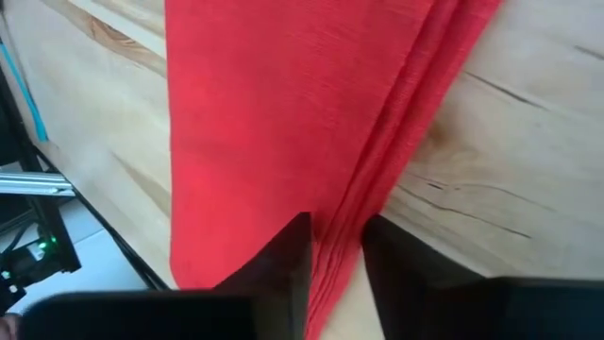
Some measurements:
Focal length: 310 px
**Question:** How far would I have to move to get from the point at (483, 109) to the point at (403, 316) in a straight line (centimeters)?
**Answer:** 5.0

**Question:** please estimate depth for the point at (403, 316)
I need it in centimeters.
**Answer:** 7.0

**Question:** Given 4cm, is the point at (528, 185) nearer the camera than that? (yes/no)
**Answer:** no

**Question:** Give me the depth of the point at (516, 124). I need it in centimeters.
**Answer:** 6.4

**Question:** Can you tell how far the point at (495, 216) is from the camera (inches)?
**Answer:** 2.9

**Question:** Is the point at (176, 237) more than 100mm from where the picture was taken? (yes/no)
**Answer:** yes

